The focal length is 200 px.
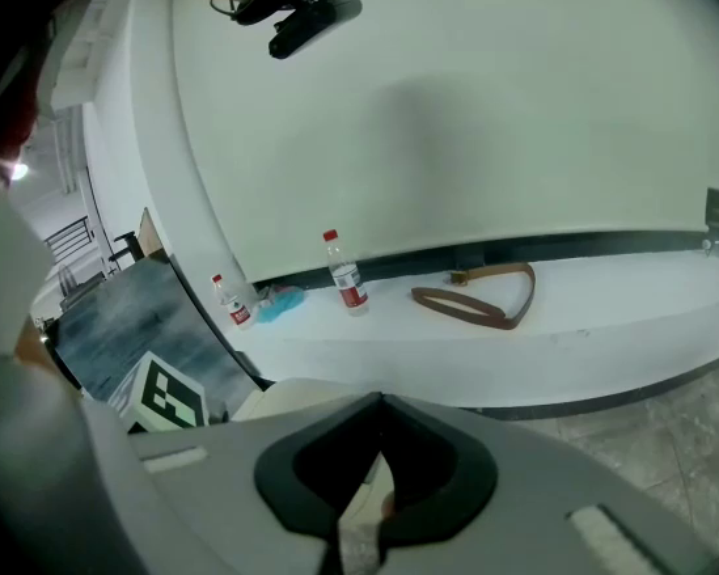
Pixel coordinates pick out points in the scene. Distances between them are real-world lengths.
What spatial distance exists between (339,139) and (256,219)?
15.96 inches

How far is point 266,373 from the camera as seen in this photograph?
0.79m

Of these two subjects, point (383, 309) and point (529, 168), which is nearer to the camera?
point (529, 168)

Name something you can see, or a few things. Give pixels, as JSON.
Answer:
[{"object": "long white desk", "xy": [616, 322]}]

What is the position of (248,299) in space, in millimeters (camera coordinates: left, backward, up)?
(520, -873, -50)

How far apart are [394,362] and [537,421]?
0.49m

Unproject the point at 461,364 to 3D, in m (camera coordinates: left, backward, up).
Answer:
(-0.206, -0.351, -0.157)

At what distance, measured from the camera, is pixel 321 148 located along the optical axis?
1.471ft

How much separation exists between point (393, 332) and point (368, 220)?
0.948ft

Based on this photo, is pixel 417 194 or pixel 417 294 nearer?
pixel 417 194

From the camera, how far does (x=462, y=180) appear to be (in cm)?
36.4

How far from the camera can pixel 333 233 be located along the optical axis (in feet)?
1.45

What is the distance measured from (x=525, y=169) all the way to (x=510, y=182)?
0.149 ft

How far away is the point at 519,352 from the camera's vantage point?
0.938ft

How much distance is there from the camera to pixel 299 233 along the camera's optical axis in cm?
61.3

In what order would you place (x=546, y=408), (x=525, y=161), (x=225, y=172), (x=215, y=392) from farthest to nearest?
1. (x=215, y=392)
2. (x=225, y=172)
3. (x=546, y=408)
4. (x=525, y=161)

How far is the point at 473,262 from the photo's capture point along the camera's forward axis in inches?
18.51

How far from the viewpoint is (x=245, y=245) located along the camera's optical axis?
2.452 ft
